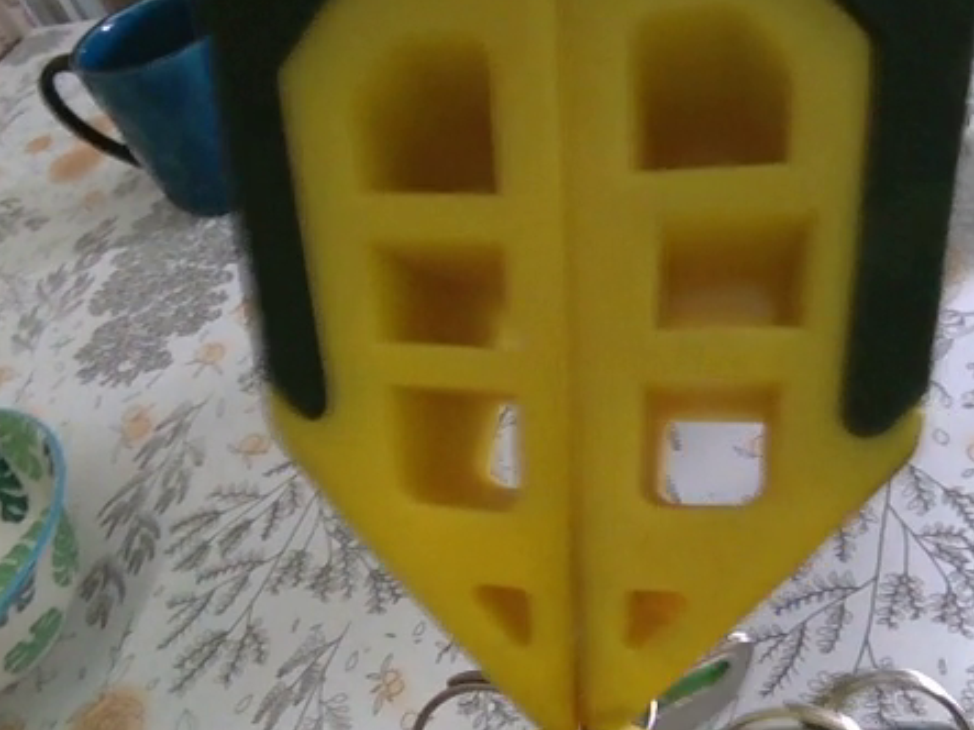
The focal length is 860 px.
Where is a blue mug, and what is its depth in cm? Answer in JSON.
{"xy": [144, 89], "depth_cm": 39.7}
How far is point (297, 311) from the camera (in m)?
0.065
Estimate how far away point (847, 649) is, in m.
0.245
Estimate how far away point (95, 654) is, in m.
0.297
